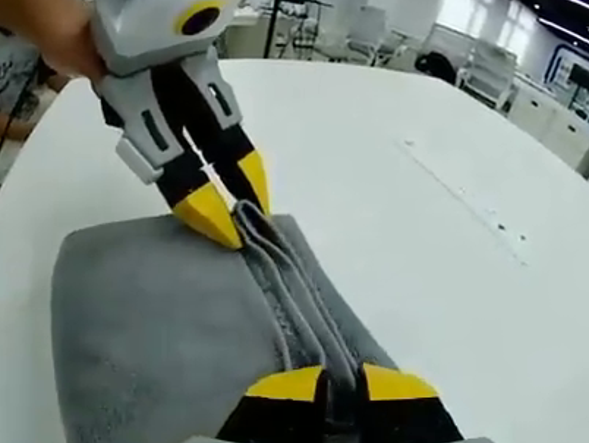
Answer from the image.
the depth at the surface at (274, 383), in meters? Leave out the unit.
0.093

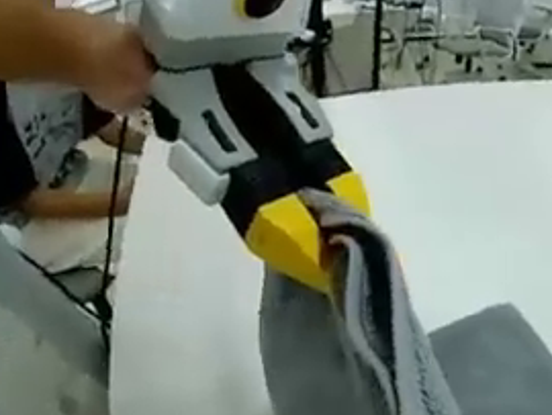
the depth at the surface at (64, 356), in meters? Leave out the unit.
0.333

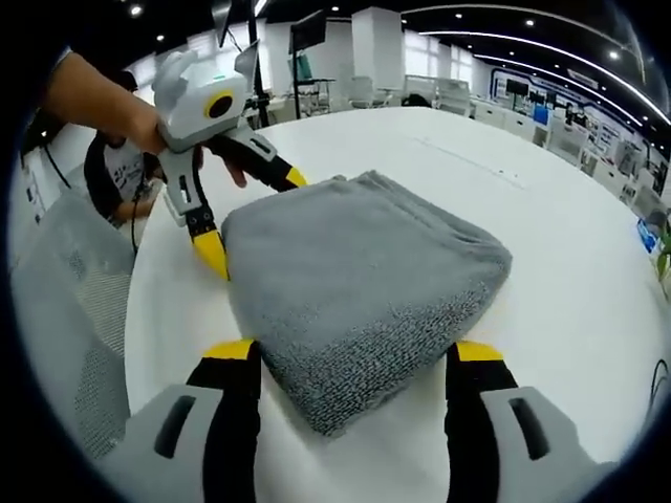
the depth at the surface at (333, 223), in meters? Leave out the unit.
0.167

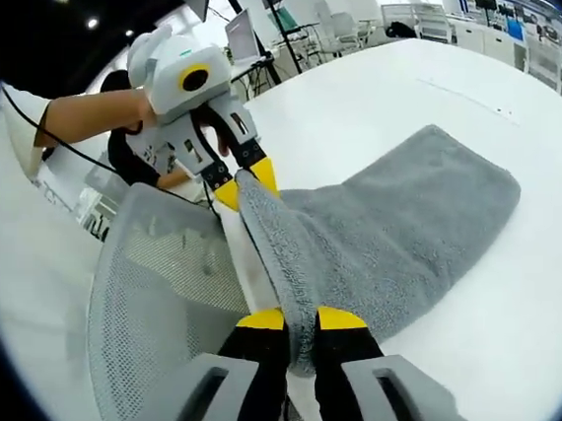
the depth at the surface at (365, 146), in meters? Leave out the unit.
0.314

